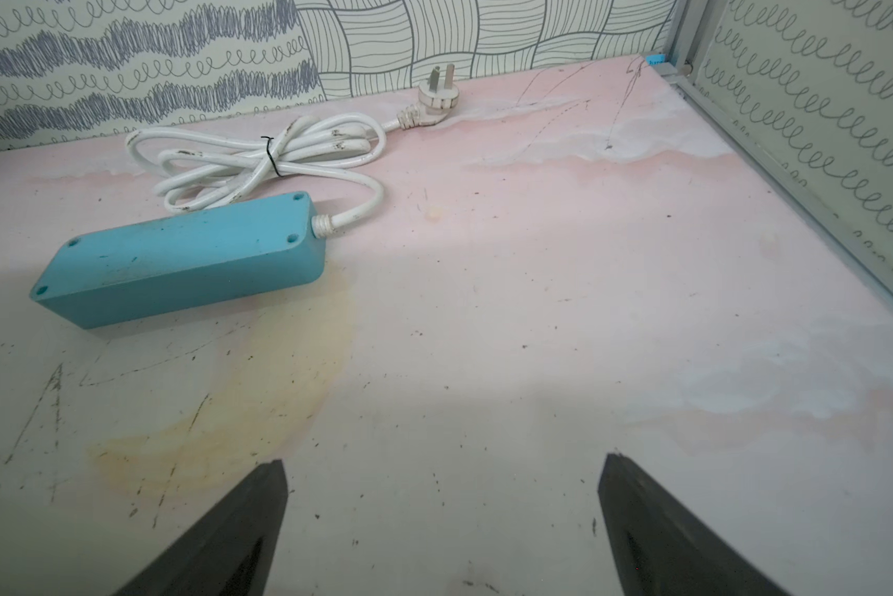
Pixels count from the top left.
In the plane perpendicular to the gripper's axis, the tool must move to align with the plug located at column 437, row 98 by 0.4cm left and 8.2cm up.
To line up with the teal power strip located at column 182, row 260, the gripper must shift left.
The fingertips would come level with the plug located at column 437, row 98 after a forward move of 25.8cm.
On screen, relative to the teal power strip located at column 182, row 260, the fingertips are lower.
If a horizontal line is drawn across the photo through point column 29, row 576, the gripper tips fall above it.
